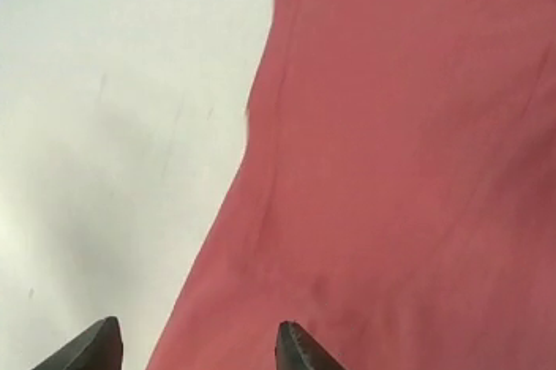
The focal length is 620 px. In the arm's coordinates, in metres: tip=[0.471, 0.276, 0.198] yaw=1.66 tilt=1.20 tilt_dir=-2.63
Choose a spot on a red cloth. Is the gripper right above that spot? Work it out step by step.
Red cloth: at (462, 160)
Going straight down, the gripper lands at: (484, 339)
Offset right in the image: about -0.005 m
Offset up in the image: about 0.078 m
Image right, in the arm's axes = (cos(yaw), sin(yaw)) = (cos(1.66), sin(1.66)) = (-0.089, 0.996)
Image up, in the arm's axes = (-sin(yaw), cos(yaw)) = (-0.996, -0.089)
Move = offset right * image right + offset up * image up = -0.005 * (-0.089, 0.996) + 0.078 * (-0.996, -0.089) = (-0.077, -0.012) m
Target = tip + move = (0.471, 0.276) + (-0.077, -0.012) = (0.394, 0.264) m
Distance to move = sqrt((-0.077)^2 + (-0.012)^2) = 0.078 m
Lined up (within 0.02 m)? 0.078 >= 0.02, so no
